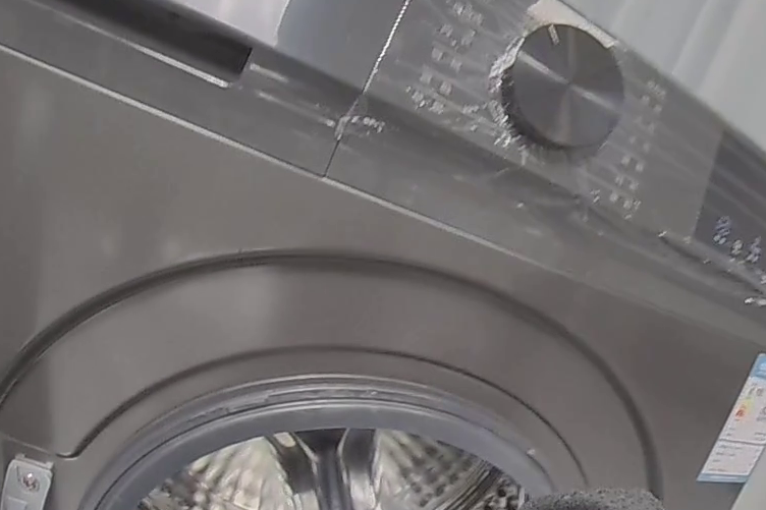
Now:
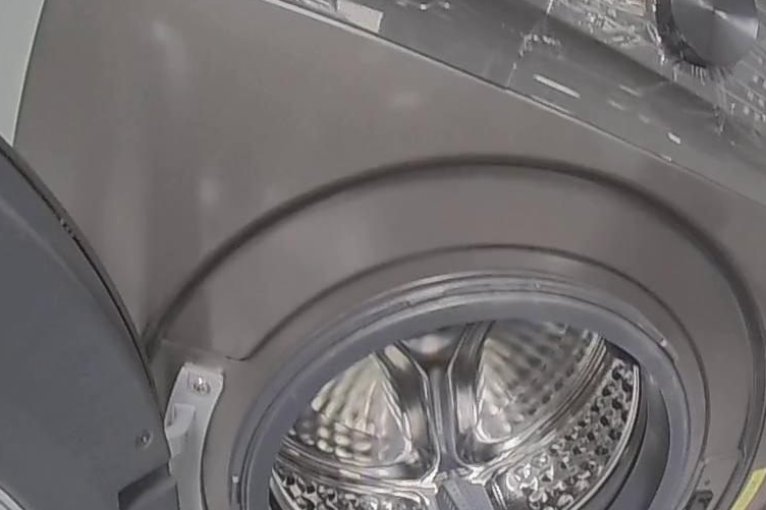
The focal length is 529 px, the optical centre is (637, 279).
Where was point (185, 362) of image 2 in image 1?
[16, 455]
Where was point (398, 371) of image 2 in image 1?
[285, 449]
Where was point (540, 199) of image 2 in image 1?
[375, 296]
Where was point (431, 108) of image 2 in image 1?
[243, 198]
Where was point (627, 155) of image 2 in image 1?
[472, 248]
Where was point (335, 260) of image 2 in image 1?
[155, 357]
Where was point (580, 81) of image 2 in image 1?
[412, 168]
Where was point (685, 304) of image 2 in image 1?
[555, 406]
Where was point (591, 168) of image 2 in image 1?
[429, 263]
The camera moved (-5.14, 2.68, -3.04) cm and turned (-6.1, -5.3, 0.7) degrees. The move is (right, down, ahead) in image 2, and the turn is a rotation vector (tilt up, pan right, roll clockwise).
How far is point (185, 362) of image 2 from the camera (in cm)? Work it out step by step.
Same point in image 1: (16, 455)
Lens distortion: too large to triangulate
Estimated depth ≈ 21.7 cm
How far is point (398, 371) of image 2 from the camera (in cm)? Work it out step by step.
Same point in image 1: (285, 449)
Lens distortion: too large to triangulate
Estimated depth ≈ 57.4 cm
